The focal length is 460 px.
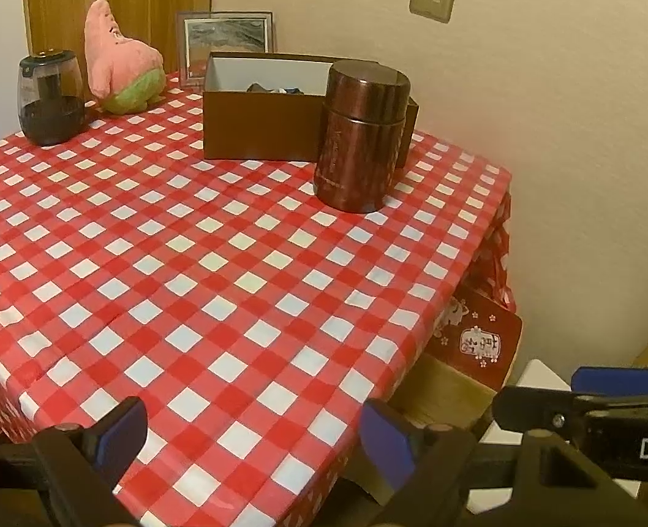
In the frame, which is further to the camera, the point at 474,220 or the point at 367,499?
the point at 367,499

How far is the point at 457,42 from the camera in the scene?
79.8cm

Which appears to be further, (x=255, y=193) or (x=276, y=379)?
(x=255, y=193)

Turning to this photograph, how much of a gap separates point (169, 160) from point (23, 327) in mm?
383

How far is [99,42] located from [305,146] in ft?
1.513

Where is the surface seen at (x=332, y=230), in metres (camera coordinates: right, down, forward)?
(0.012, -0.043, 0.608)

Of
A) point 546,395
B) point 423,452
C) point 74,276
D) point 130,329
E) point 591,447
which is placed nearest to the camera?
point 423,452

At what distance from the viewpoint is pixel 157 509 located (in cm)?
29.1

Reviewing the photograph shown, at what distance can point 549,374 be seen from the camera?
90.6 cm

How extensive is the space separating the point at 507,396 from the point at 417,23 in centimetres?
84.1

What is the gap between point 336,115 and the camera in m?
0.576

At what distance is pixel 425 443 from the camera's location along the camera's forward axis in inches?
3.87

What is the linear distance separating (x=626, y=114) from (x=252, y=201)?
2.287 ft

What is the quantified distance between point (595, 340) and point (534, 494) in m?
1.052

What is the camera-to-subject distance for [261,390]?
15.62 inches

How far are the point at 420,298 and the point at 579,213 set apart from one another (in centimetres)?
53.1

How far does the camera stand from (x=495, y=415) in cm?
17.9

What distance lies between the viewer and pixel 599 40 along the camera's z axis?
0.646 m

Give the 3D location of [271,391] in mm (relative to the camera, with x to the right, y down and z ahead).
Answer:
(-45, 114, 397)

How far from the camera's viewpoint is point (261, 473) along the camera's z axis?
0.333 m

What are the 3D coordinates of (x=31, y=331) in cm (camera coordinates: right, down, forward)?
(-29.4, 6.6, 39.4)

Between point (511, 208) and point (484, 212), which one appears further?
point (511, 208)

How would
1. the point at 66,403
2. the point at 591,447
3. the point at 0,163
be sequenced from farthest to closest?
the point at 0,163 > the point at 66,403 > the point at 591,447
